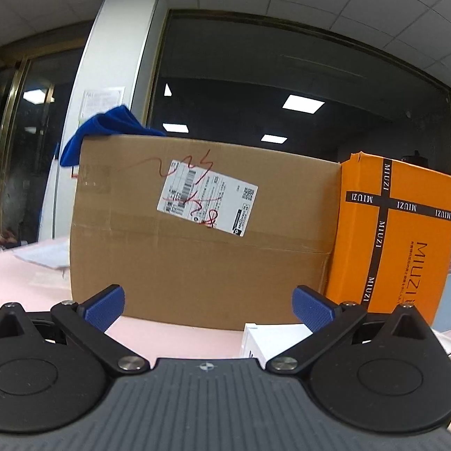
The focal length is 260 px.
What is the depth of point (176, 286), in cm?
38.1
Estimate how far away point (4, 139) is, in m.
1.99
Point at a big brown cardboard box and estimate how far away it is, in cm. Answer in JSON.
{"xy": [199, 262], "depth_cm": 37.5}
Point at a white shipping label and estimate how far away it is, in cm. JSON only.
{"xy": [206, 197], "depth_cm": 36.7}
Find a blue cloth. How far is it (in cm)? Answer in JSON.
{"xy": [101, 131], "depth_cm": 35.3}
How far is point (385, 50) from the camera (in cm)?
170.5
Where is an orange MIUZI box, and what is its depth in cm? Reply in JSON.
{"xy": [394, 242], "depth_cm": 29.1}
